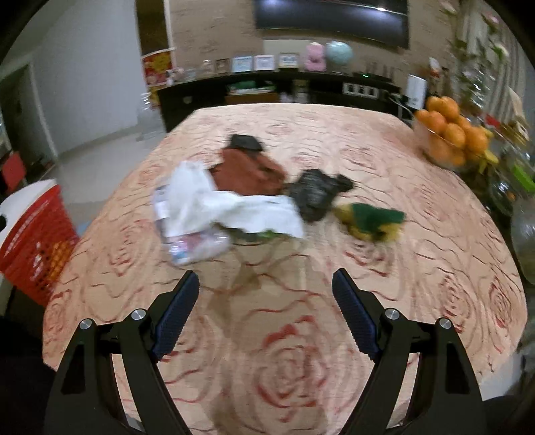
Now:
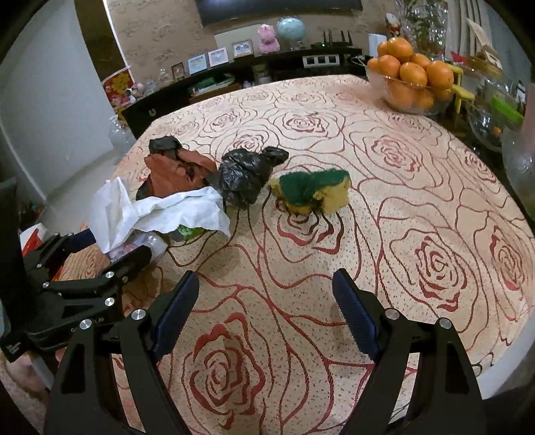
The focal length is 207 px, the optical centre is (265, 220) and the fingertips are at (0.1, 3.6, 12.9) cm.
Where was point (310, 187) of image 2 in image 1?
[377, 220]
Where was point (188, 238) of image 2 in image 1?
[256, 240]
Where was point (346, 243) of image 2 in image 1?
[393, 269]
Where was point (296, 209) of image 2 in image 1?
[362, 235]
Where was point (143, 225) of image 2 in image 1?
[225, 220]
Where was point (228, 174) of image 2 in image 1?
[313, 191]
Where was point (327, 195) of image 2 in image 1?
[389, 229]
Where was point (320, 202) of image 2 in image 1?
[381, 233]
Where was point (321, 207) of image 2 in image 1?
[381, 237]
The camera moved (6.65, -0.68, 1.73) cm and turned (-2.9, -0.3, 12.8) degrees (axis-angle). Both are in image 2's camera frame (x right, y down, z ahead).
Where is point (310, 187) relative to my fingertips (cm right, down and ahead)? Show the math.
Same point in image 1: (377, 220)
Lens distortion: too large to triangulate
Depth ~ 14.9 cm
Right of the camera = (x - centre x) * depth / focal length = (310 - 265) * 14.9 / 207 = 3.2 cm
Down from the camera = (y - centre y) * depth / focal length = (187 - 220) * 14.9 / 207 = -2.4 cm
Offset = (right, down, depth) - fingertips = (3.2, -2.4, 14.9) - (0.1, 3.6, 12.9) = (3.1, -6.0, 2.0) cm
If I closed now, would that point be between the fingertips? no
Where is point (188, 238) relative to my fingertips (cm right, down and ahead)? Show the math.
Same point in image 1: (256, 240)
Lens distortion: small
With the camera's turn undone = (256, 240) rotated by (2.9, 0.3, -12.8) degrees = (261, 231)
Shift in x = 261 - 188 = 73 px
Pixels from centre = 261 - 265 = -4 px
Depth = (focal length * move right - pixels from centre * move ahead) / shift = (207 * 6.65 - (-4) * 1.73) / 73 = (1376.55 - (-6.92)) / 73 = 1383.47 / 73 = 19.0 cm
Right of the camera ~ -7.5 cm
Down from the camera ~ 1.7 cm
Offset = (right, down, depth) - fingertips = (-7.5, 1.7, 19.0) - (0.1, 3.6, 12.9) = (-7.6, -1.9, 6.1) cm
If I closed now, would that point be between the fingertips? no
